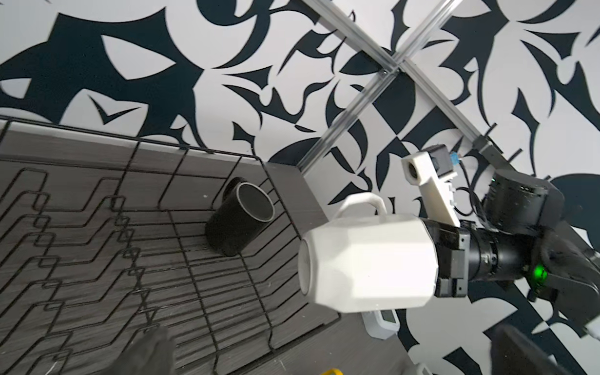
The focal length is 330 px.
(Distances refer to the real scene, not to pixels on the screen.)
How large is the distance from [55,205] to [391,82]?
0.819m

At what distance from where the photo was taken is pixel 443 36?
33.13 inches

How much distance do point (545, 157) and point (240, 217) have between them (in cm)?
67.9

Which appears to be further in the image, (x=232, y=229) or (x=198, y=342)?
(x=232, y=229)

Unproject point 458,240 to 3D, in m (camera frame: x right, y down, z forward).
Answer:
(0.161, 0.049, 0.319)

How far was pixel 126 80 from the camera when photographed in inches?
22.98

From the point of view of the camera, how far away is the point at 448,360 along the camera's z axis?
32.15 inches

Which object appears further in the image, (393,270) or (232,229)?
(232,229)

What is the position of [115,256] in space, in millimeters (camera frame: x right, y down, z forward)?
(-239, 82, 457)

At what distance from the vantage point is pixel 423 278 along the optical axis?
0.283 metres

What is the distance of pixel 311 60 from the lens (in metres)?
0.766

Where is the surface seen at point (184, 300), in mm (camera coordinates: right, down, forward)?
(-165, 151, 504)

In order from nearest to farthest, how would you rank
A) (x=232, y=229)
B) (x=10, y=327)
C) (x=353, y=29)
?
(x=10, y=327)
(x=232, y=229)
(x=353, y=29)

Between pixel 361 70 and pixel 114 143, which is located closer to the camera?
pixel 114 143

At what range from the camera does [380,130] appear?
0.947 meters

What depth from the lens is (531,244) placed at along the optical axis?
0.360 m

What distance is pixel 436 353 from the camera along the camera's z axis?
32.91 inches

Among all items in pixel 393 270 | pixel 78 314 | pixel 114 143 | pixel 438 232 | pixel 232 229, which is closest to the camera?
pixel 393 270

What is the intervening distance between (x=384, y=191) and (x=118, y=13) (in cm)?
72.7

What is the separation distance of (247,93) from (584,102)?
748 millimetres

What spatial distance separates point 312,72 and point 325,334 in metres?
0.558

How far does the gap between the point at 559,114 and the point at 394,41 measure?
43.4 centimetres

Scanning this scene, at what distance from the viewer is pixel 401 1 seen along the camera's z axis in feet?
2.468
